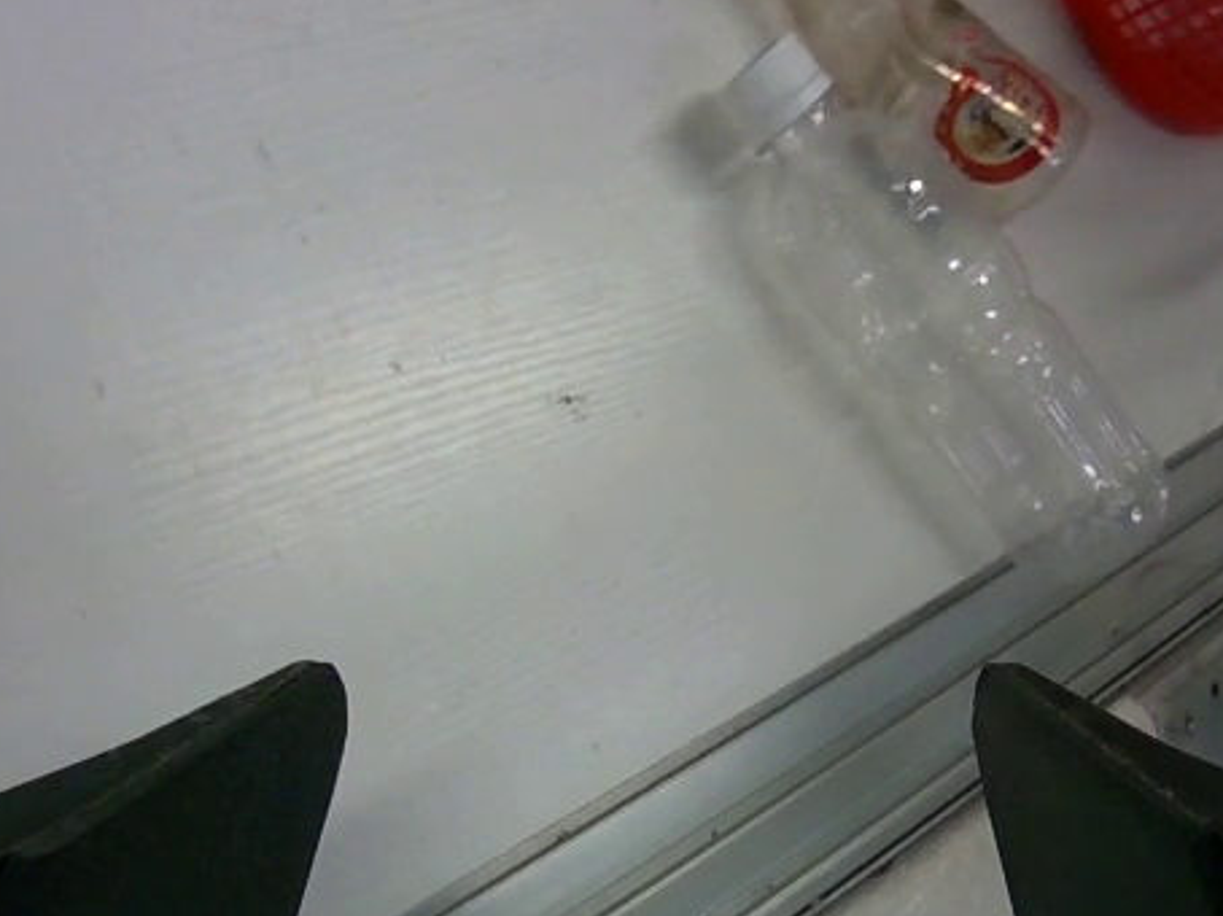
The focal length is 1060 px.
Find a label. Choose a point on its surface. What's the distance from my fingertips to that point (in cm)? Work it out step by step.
Where the fingertips would meet: pixel (655, 685), depth ≈ 14.9 cm
Label: pixel (998, 125), depth ≈ 34.8 cm
Ahead = object depth - fingertip depth = 34.8 - 14.9 = 19.9 cm
Right of the fingertips ≈ 10.6 cm
Down from the fingertips ≈ -16.4 cm
Straight-line distance = √(ahead² + right² + down²) = √(19.9² + 10.6² + (-16.4)²) = 27.9 cm
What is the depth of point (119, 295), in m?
0.26
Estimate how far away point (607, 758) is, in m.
0.33
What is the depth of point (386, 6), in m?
0.30
